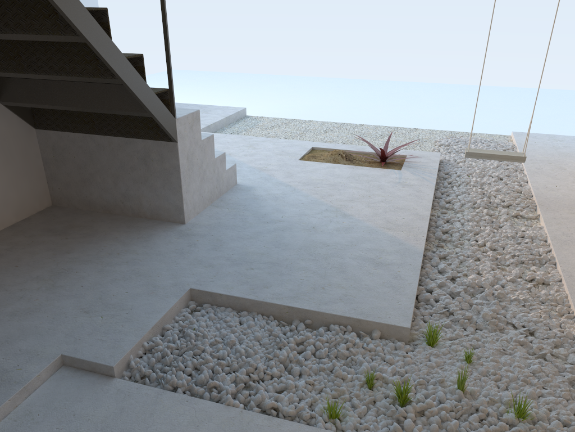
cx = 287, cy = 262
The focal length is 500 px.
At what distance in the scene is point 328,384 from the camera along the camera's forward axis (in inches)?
85.2

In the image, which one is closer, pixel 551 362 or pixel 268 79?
pixel 551 362

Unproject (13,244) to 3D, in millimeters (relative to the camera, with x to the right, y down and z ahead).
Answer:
(-1772, -120, 3203)

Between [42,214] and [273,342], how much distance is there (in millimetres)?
2238

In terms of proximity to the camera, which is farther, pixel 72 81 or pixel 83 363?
pixel 72 81

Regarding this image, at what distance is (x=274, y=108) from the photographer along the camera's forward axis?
11285 millimetres

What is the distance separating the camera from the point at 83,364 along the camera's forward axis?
220 cm

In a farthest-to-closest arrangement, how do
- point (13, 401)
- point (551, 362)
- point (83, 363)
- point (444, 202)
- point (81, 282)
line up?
point (444, 202), point (81, 282), point (551, 362), point (83, 363), point (13, 401)

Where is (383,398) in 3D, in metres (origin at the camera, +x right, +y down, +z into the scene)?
(0.41, 0.58, 2.11)

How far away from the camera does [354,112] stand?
10963 mm

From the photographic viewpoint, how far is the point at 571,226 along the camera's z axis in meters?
3.69

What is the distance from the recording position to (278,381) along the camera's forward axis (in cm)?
219

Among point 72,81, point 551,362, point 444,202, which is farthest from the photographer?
point 444,202

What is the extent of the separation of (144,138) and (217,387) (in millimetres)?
1907

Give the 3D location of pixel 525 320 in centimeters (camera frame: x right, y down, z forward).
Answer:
(125, 30, 261)

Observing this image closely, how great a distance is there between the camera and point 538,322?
2597mm

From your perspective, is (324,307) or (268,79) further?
(268,79)

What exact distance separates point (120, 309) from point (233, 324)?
58 cm

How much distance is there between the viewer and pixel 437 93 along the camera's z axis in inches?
530

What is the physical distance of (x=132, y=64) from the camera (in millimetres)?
2828

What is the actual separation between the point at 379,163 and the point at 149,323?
3279 mm

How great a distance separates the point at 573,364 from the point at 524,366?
0.88 ft

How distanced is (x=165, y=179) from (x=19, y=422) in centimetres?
190
